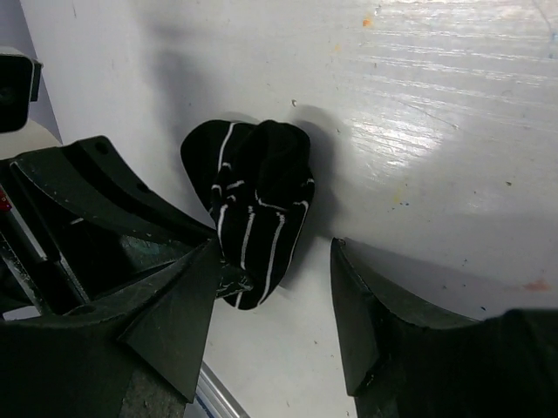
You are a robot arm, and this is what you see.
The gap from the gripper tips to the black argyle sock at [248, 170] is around 0.036m.
